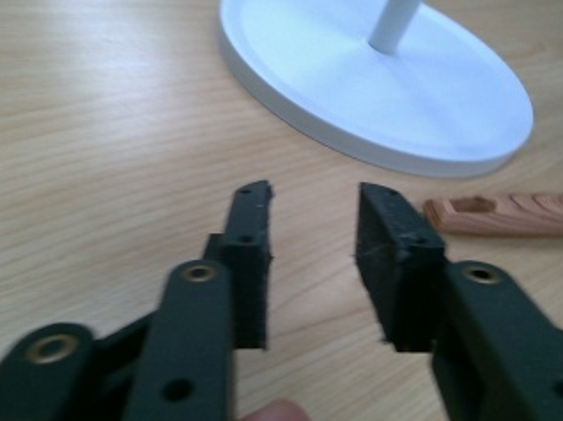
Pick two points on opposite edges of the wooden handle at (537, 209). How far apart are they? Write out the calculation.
Actual size ≈ 1.8 cm
Endpoints: (537, 195), (537, 234)
Size in pixels = 234 - 195 = 39 px
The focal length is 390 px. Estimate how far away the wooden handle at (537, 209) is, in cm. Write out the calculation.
Distance from the camera = focal length × actual size / size in pixels = 390 × 1.8 / 39 = 18.0 cm
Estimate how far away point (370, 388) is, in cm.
12.0
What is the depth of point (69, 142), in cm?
15.1
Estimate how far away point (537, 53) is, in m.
0.351
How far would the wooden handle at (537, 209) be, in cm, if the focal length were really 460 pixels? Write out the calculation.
Distance from the camera = focal length × actual size / size in pixels = 460 × 1.8 / 39 = 21.2 cm
